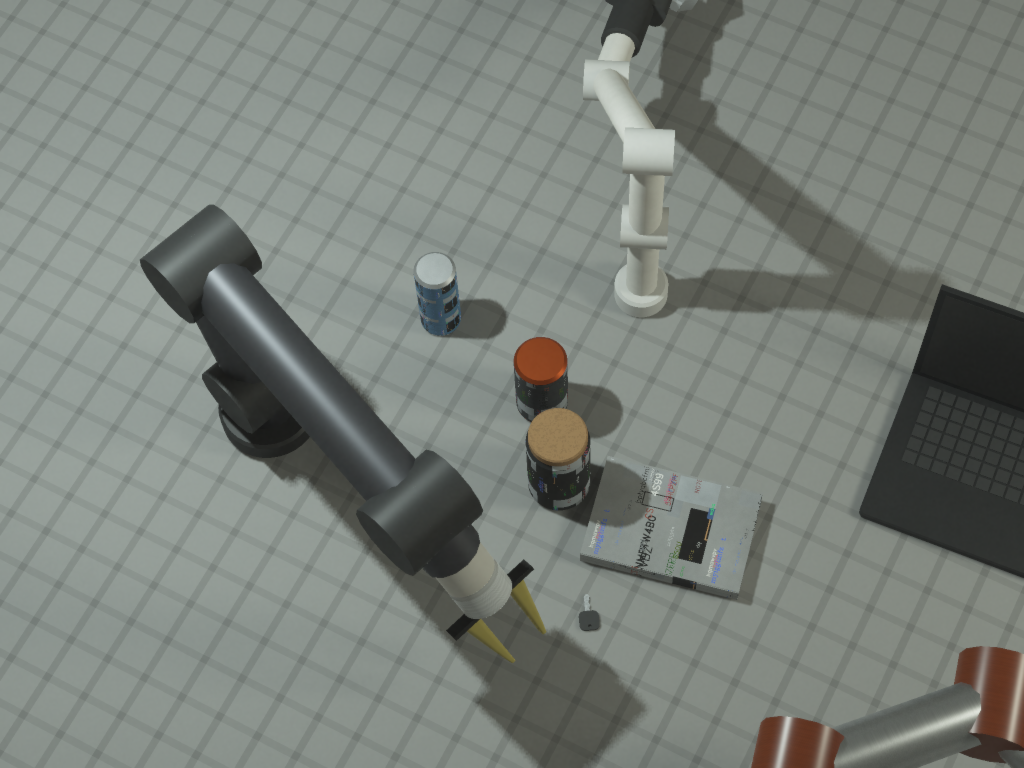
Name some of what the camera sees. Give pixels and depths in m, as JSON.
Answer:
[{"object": "can", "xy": [437, 293], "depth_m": 2.571}]

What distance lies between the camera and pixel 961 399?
2.601 metres

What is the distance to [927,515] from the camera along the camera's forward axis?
8.317ft

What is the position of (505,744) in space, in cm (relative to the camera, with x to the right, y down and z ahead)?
(-0.8, 42.6, 243.7)

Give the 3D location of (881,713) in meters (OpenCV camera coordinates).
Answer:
(0.381, 0.340, 2.130)

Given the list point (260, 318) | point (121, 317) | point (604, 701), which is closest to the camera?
point (260, 318)

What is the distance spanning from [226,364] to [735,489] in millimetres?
640

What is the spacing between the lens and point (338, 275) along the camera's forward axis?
2722 mm

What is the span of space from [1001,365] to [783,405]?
0.903ft

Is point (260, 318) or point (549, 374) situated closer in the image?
point (260, 318)

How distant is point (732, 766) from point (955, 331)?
1.941 ft

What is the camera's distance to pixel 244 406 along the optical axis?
248.5 centimetres

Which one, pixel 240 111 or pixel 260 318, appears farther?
pixel 240 111

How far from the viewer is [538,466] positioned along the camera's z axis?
2457mm

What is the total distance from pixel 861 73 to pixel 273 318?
0.982 metres

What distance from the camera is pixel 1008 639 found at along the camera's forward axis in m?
2.475

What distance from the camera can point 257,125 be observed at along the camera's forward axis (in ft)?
9.281

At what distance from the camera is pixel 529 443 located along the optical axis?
2447 mm
